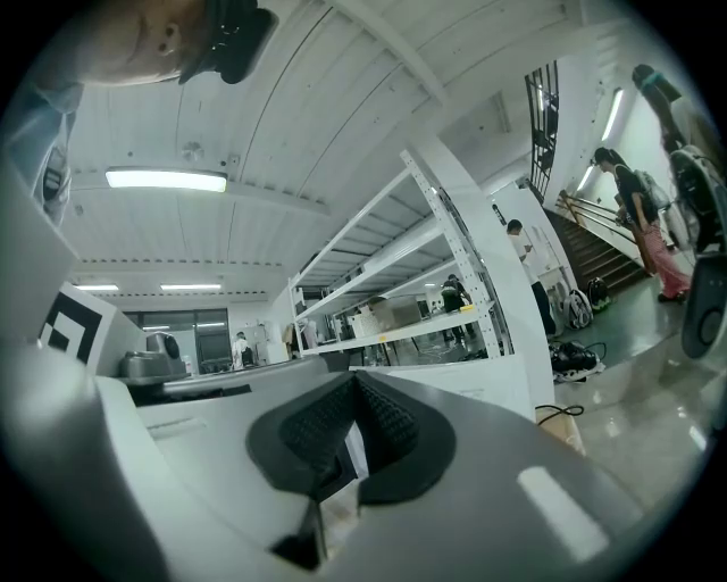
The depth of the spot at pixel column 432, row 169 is 1.16 metres.
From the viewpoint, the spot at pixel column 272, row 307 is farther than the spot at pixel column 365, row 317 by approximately 3.00 metres.
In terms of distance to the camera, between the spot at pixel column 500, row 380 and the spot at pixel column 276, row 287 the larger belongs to the spot at pixel column 276, row 287.
